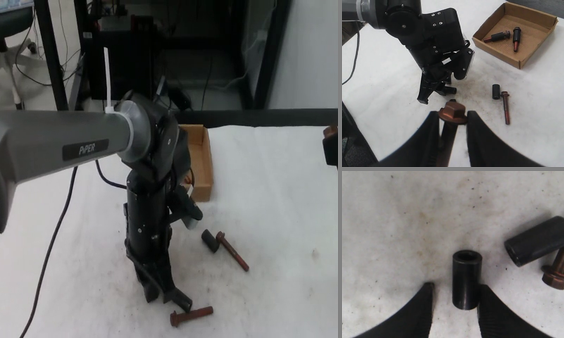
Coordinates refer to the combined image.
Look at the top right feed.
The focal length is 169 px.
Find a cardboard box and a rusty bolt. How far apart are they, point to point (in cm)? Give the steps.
Cardboard box: at (536, 15), depth ≈ 45.7 cm
Rusty bolt: at (452, 113), depth ≈ 10.7 cm
Difference across the image ≈ 28.9 cm
Depth difference = 45.7 − 10.7 = 35.0 cm
Distance = √(difference across the image² + depth difference²) = √(28.9² + 35.0²) = 45.4 cm
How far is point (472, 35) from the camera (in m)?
0.484
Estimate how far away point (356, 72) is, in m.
0.635
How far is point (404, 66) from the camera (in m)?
0.569
